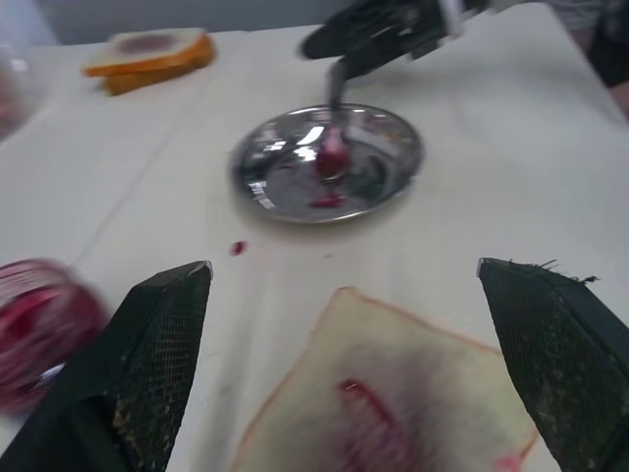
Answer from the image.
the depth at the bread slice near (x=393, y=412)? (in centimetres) 16.5 cm
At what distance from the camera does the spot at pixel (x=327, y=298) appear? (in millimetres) 224 mm
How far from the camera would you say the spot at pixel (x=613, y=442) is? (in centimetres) 5.9 cm
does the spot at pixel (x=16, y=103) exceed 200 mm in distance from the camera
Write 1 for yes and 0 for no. 1
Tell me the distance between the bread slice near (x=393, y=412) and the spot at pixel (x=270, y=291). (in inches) 3.9 in
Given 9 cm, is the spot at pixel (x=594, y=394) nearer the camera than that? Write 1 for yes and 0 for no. 1
